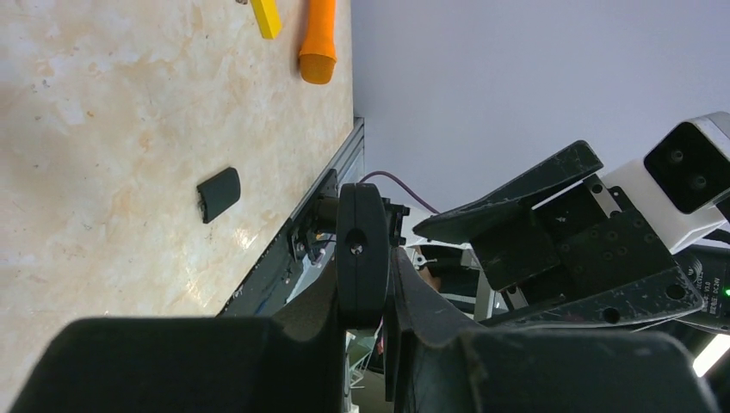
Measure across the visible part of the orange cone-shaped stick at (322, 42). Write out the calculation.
Physical span ≈ 3.8 cm
Opposite edges: (304, 42), (333, 42)
Span in the image = 333 - 304 = 29 px
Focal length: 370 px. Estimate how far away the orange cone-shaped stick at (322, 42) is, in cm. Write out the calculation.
Distance = focal length × physical span / span in the image = 370 × 3.8 / 29 = 48.5 cm
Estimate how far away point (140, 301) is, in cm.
29.1
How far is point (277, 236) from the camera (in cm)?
51.5
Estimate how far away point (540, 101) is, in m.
0.73
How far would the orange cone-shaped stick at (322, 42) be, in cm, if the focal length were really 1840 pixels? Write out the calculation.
Distance = focal length × physical span / span in the image = 1840 × 3.8 / 29 = 241.1 cm
